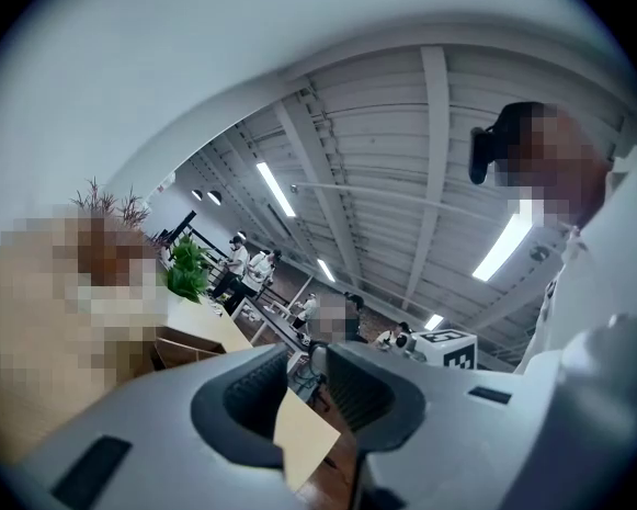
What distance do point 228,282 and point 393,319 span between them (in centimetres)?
443.8

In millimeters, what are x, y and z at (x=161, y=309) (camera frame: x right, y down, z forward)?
(-539, 184, 418)

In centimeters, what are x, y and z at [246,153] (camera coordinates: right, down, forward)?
(-154.9, -224.8, 313.8)

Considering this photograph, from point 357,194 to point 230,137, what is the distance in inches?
110.99

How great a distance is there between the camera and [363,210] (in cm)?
280.4

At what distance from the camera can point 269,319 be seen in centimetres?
181.8

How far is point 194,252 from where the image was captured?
0.483 meters

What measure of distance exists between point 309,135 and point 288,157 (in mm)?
971

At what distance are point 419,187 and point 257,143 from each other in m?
3.003

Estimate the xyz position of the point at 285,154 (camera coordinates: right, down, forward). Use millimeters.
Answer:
(-578, -1834, 2727)

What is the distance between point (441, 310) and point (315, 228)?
4.019 meters

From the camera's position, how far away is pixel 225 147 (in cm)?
356.5

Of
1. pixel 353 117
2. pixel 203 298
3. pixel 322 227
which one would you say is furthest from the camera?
pixel 322 227

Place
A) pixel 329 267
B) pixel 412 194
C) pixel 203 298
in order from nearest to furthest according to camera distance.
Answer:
pixel 203 298
pixel 412 194
pixel 329 267

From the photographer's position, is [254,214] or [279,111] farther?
[254,214]

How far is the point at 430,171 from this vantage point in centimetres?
131.5

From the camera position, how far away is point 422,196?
1895mm

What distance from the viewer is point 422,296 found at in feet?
12.451

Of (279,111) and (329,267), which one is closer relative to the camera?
(279,111)

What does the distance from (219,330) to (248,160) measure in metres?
3.702

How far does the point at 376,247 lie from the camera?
3.444 meters

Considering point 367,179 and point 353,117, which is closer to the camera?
point 353,117

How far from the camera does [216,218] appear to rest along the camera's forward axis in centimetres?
492.9
